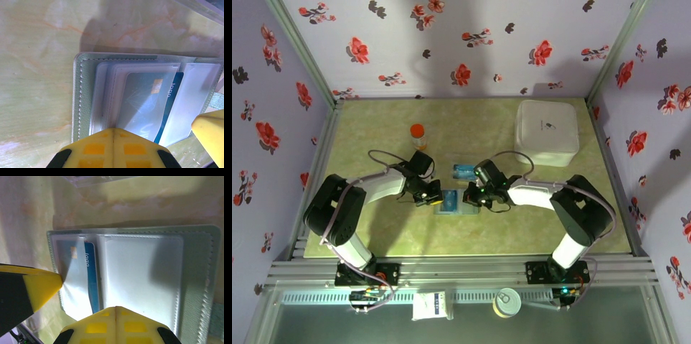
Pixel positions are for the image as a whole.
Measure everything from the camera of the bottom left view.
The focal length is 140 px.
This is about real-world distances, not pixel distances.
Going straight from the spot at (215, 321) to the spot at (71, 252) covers 119 millimeters.
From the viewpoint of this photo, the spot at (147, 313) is 98 millimeters away.
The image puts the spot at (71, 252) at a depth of 132 millimeters.
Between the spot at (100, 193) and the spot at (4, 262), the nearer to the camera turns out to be the spot at (100, 193).
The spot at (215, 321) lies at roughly 74 millimeters from the camera.
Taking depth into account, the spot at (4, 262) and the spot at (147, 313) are 379 millimeters apart.
